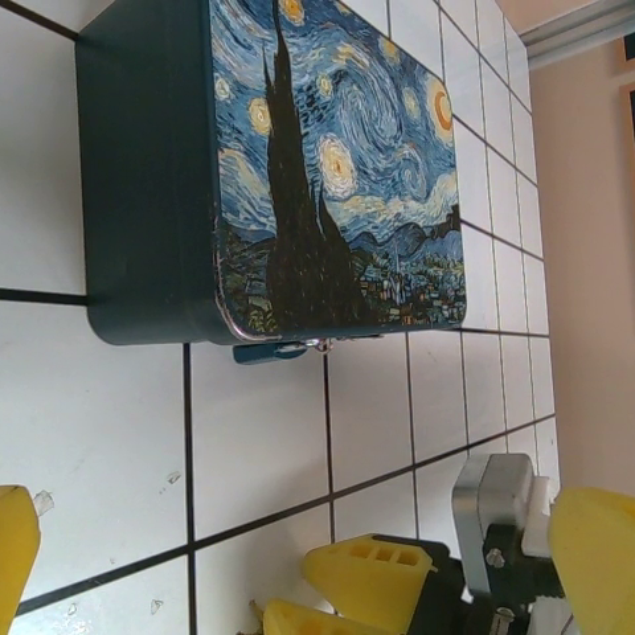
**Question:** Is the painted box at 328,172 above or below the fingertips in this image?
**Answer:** above

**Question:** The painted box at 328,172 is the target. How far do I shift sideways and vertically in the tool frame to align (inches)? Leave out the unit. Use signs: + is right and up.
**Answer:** 0.5, 1.5

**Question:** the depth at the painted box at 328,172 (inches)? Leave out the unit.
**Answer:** 7.2

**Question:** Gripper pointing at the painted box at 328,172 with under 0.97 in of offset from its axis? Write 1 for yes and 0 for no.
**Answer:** 0

